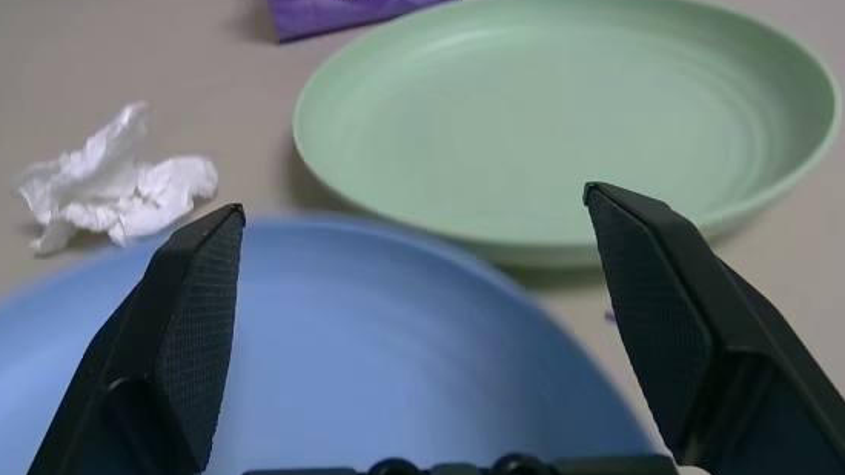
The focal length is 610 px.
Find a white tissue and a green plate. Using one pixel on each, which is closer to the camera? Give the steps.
White tissue: at (96, 189), depth ≈ 23.6 cm
Green plate: at (461, 123), depth ≈ 26.0 cm
Comparison: 23.6 < 26.0
Answer: white tissue
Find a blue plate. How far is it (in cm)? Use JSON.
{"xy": [383, 343], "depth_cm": 17.1}
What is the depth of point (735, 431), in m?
0.078
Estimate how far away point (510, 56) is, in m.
0.299
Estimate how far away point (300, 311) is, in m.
0.184
